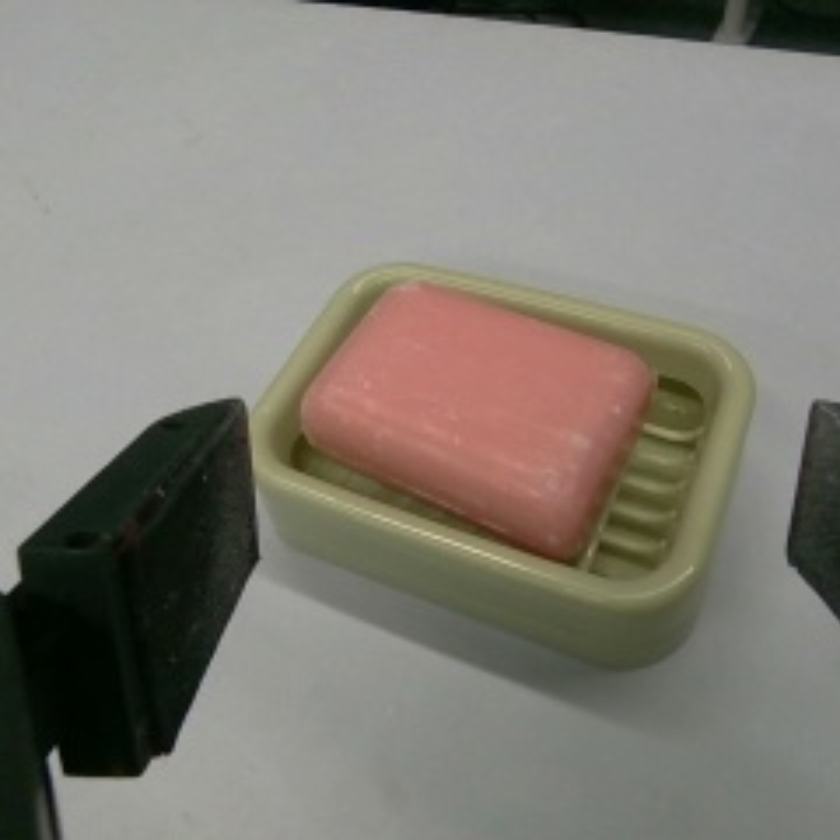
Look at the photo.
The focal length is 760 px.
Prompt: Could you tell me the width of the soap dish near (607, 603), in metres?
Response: 0.12 metres wide.

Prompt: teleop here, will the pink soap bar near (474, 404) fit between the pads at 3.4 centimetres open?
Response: No.

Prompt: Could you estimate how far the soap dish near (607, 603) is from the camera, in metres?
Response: The depth is 0.16 metres.

